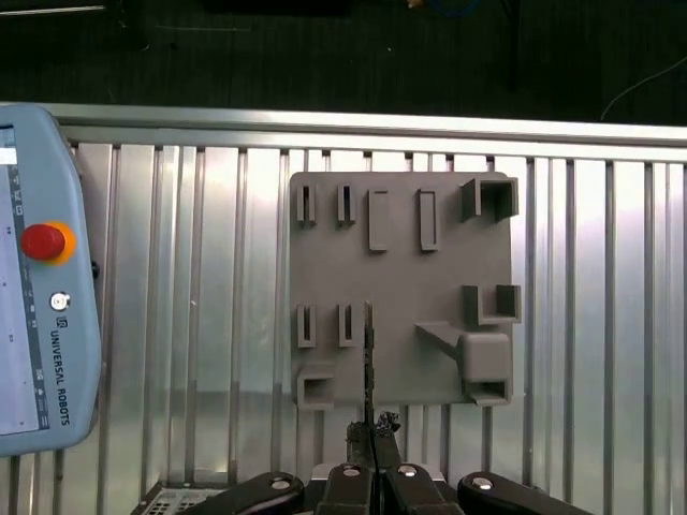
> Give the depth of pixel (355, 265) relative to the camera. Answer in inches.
15.5
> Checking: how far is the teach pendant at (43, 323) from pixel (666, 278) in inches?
22.4
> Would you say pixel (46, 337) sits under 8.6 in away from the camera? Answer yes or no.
no
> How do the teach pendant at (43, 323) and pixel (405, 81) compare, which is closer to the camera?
teach pendant at (43, 323)
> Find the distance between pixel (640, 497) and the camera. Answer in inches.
15.7
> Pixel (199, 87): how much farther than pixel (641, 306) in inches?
31.0
